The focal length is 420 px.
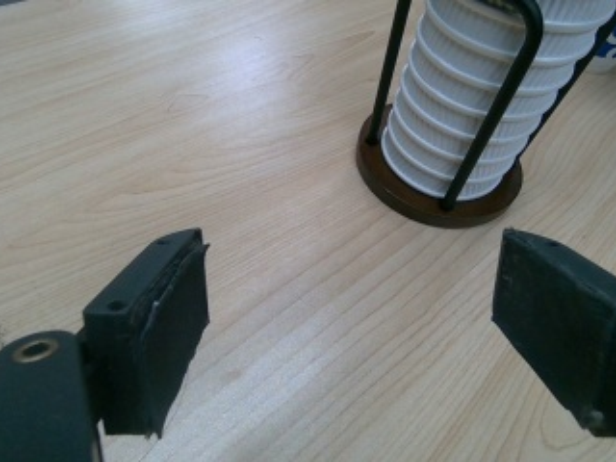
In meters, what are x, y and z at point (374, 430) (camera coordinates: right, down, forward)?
(0.029, 0.086, 0.179)

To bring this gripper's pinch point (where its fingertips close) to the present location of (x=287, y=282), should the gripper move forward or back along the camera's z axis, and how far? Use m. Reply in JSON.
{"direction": "forward", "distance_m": 0.103}

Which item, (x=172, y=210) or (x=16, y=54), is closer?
(x=172, y=210)

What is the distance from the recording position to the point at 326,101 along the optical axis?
307mm

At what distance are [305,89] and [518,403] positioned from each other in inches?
9.55

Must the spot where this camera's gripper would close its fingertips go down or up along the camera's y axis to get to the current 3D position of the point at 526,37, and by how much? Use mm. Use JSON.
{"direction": "up", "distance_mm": 82}

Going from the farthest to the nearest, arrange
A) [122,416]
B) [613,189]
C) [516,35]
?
1. [613,189]
2. [516,35]
3. [122,416]

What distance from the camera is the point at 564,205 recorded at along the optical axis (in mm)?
270

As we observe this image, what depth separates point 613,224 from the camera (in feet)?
0.867

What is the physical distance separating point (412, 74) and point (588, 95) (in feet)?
0.753

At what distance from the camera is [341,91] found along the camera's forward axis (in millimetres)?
315

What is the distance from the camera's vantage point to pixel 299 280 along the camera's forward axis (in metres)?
0.218

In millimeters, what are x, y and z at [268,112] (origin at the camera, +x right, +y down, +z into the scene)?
(-28, -83, 293)

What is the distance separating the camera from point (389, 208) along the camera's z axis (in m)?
0.252

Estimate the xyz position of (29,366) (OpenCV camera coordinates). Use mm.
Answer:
(-40, 20, 60)

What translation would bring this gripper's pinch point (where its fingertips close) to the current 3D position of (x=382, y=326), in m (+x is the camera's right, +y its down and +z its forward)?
(0.028, 0.040, 0.094)

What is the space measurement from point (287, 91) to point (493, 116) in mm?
164

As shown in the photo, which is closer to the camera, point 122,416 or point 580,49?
point 122,416

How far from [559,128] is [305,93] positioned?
0.196 m

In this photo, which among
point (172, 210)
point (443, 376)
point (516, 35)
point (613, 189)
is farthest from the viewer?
point (613, 189)

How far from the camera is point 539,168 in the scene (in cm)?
28.8

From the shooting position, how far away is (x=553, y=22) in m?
0.161

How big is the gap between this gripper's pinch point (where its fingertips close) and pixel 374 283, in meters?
0.113

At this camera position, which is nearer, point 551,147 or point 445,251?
point 445,251

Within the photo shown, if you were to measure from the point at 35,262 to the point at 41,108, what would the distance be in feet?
0.401

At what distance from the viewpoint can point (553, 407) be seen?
7.57 inches
